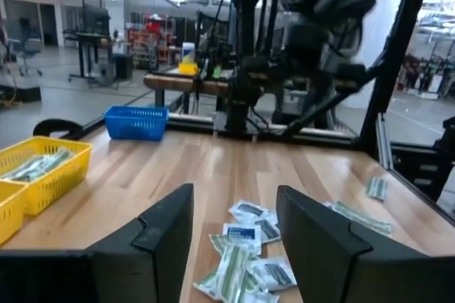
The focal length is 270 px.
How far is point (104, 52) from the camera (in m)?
4.269
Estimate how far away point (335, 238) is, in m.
0.066
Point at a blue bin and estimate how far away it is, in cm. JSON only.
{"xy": [137, 123], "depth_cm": 66.2}
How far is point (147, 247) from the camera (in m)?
0.060
